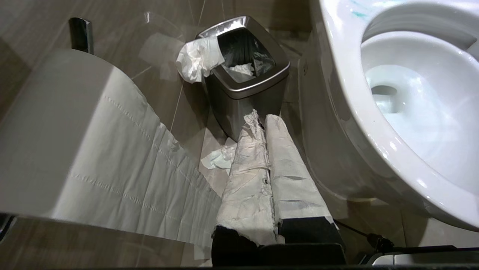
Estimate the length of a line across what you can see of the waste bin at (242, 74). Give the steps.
Real span ≈ 22.0 cm
Edge pixels: (206, 93), (284, 52)
Span in pixels = √((284 − 206)² + (93 − 52)²) = 88 px
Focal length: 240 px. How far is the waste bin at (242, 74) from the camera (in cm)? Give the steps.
Distance = focal length × real span / span in pixels = 240 × 22.0 / 88 = 60.0 cm
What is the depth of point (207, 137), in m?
0.822
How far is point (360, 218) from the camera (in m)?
0.695
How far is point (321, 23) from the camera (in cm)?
47.0
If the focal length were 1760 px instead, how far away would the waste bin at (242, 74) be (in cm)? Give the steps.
Distance = focal length × real span / span in pixels = 1760 × 22.0 / 88 = 440.0 cm
